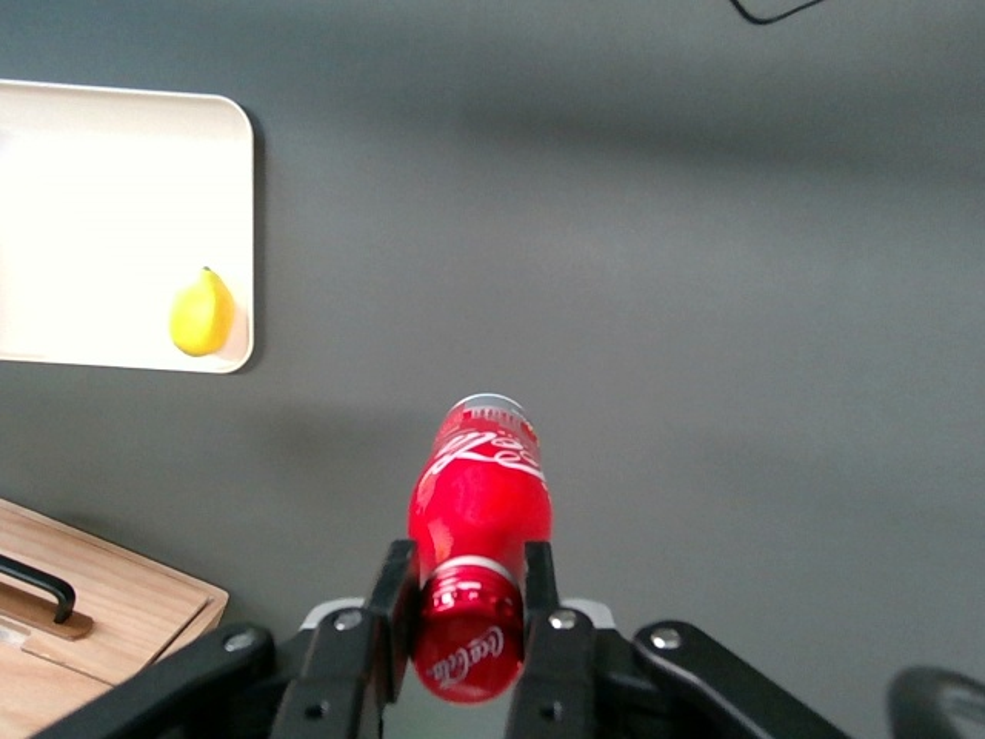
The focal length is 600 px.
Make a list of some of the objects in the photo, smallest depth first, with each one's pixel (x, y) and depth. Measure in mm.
wooden box: [131, 611], 559 mm
yellow pear: [203, 311], 561 mm
white tray: [113, 202], 582 mm

